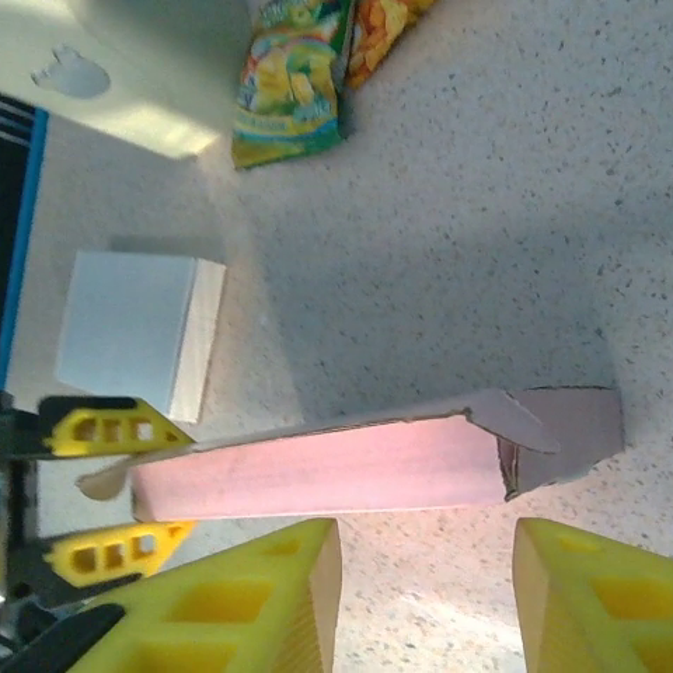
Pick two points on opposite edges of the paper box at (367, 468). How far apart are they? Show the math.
Actual size ≈ 22.9 cm
Endpoints: (135, 512), (621, 422)
Size in the image = √((621 - 135)² + (512 - 422)²) = 494 px
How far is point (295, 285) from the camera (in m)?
0.406
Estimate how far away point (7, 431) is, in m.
0.226
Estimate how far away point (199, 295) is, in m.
0.436
